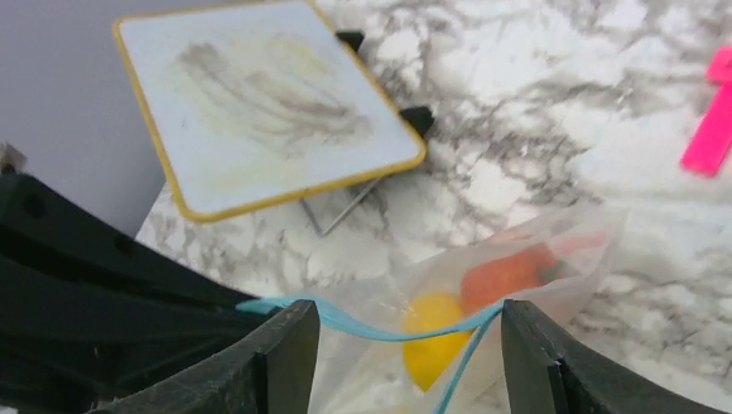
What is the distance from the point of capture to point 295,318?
0.422 ft

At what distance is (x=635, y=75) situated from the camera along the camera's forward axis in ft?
1.373

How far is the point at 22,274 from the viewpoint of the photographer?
0.186 metres

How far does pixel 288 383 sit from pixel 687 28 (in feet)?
1.411

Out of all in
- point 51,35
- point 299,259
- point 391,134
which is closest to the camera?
point 391,134

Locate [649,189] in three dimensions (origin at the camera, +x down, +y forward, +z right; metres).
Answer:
(-0.013, 0.383, 0.210)

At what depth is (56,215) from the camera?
0.200m

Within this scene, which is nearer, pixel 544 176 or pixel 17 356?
pixel 17 356

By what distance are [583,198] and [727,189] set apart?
101mm

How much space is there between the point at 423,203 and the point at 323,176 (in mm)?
101

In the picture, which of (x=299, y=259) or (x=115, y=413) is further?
(x=299, y=259)

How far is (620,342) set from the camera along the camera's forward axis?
0.362 meters

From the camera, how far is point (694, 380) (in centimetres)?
32.7

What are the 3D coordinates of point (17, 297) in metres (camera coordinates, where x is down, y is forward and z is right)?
(0.029, 0.184, -0.109)

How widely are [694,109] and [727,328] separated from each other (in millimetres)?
163

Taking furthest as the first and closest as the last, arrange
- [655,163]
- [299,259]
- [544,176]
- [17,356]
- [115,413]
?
[299,259] → [544,176] → [655,163] → [17,356] → [115,413]

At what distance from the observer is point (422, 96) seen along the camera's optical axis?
546mm

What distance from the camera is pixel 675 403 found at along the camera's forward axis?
72 mm

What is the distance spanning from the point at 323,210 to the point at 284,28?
201 millimetres

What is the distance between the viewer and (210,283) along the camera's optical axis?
0.225 metres

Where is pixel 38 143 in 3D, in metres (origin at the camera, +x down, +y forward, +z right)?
(-0.073, 0.696, -0.380)

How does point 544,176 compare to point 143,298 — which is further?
point 544,176

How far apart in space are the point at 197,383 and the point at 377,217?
44.3 cm
